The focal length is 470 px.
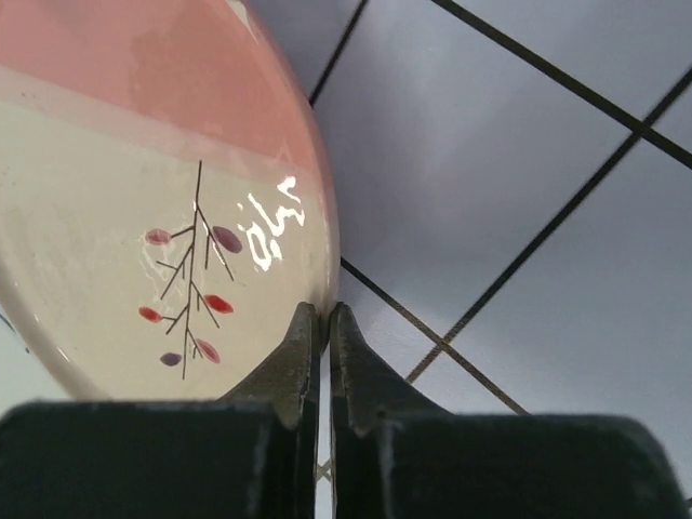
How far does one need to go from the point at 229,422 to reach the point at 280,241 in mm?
124

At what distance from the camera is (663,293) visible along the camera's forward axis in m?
0.13

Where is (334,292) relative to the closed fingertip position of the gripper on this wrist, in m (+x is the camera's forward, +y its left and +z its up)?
(0.003, -0.003, 0.006)

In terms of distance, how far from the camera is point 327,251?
147 millimetres

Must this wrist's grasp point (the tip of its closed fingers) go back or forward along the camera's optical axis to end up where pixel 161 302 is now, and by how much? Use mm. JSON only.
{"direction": "forward", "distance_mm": 36}

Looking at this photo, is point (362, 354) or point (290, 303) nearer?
point (362, 354)

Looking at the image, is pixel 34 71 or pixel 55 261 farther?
pixel 55 261

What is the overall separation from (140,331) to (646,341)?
0.18 meters

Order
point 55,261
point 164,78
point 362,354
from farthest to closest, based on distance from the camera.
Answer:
point 55,261 → point 164,78 → point 362,354

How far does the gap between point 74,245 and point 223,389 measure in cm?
9.1

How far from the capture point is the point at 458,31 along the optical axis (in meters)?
0.12

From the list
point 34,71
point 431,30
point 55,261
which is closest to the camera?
point 431,30

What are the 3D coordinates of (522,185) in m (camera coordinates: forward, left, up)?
(0.128, -0.048, 0.020)

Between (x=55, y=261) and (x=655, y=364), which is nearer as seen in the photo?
(x=655, y=364)

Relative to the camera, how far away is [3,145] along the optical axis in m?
0.20

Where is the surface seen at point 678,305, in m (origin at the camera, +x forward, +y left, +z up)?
(0.125, -0.088, -0.012)

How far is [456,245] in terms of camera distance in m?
0.14

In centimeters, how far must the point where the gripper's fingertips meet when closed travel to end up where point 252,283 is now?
3.1

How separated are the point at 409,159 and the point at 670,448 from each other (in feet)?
0.37

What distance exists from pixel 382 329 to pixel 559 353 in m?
0.05

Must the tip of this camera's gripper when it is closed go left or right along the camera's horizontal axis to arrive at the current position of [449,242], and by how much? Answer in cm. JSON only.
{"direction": "right", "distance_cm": 3.7}

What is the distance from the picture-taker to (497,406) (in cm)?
15.3

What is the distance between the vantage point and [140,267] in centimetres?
18.5

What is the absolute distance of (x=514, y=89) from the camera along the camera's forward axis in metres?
0.12

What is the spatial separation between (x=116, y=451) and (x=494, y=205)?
0.12 metres

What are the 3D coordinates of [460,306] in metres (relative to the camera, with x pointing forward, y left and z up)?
(0.145, -0.035, -0.014)

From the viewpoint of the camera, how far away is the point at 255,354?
173mm
